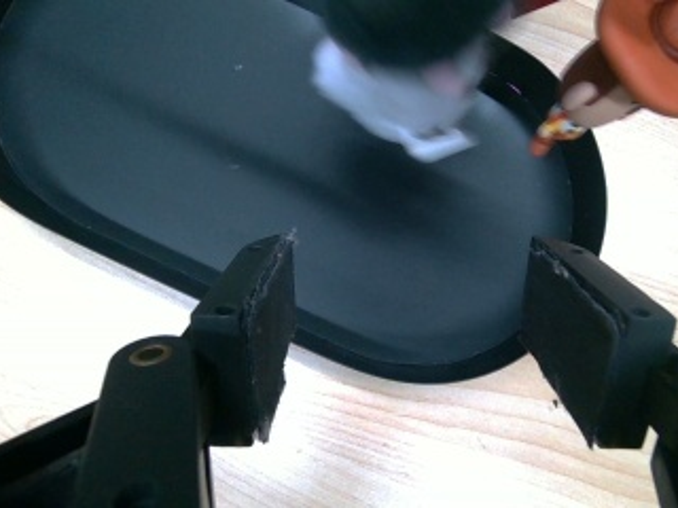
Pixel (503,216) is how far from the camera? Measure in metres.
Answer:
0.218 m
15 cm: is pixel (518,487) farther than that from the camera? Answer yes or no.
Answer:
yes
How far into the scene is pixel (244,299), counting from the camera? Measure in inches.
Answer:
3.0 in
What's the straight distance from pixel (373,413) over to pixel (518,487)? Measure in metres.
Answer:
0.078 m
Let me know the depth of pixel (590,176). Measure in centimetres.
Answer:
19.6 cm
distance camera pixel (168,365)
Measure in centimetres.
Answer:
6.8 cm
